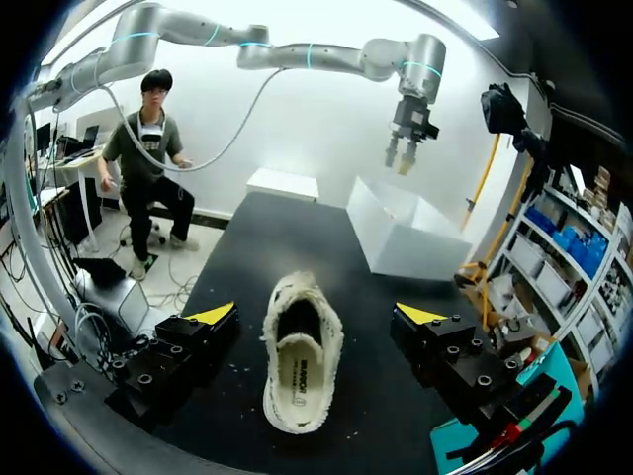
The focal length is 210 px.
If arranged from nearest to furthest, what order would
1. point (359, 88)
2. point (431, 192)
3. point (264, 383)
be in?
point (264, 383) < point (359, 88) < point (431, 192)

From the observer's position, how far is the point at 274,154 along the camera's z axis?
1478mm

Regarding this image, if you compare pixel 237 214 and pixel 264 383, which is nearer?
pixel 264 383

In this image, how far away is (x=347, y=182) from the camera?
1.604m

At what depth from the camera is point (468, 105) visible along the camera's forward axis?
3.931ft

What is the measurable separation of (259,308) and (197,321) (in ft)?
0.890

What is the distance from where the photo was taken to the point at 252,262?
0.425 m

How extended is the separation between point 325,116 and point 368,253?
121.6cm

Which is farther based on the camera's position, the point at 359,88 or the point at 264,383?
the point at 359,88

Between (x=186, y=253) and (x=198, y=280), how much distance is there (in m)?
1.247

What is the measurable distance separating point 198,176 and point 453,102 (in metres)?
2.236

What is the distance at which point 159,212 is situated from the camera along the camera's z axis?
1.568 metres

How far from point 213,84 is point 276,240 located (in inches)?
58.84

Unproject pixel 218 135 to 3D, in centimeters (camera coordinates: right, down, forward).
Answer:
(-78.0, -77.6, 136.2)

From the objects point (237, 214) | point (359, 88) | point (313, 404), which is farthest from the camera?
point (359, 88)

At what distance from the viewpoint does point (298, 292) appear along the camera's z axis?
0.918ft

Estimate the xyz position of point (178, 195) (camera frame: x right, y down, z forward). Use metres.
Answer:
(-0.915, -0.259, 1.133)

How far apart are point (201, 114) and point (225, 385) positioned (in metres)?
1.748

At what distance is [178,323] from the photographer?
7.1cm

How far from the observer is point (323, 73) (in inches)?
46.29

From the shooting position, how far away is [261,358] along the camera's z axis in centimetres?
25.2

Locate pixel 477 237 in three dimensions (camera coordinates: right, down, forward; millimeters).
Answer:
(1691, 21, 1767)

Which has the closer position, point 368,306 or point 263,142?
point 368,306
